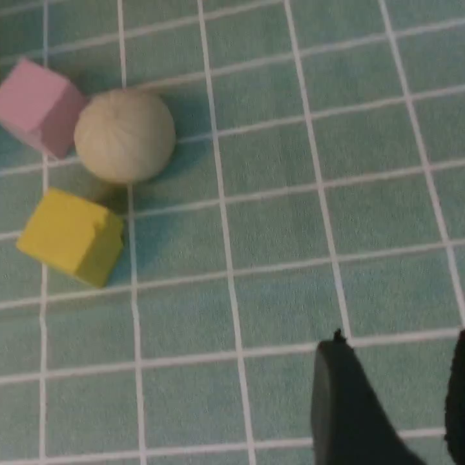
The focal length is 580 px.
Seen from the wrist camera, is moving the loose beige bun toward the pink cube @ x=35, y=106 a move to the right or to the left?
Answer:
left
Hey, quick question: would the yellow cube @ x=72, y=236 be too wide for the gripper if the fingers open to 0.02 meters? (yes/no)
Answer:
yes
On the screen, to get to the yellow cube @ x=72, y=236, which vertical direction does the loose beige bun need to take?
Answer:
down
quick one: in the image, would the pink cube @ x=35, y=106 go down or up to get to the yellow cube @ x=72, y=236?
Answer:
down
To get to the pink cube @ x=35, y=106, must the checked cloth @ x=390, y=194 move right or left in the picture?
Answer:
left
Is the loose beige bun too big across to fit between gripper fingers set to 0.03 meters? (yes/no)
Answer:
yes
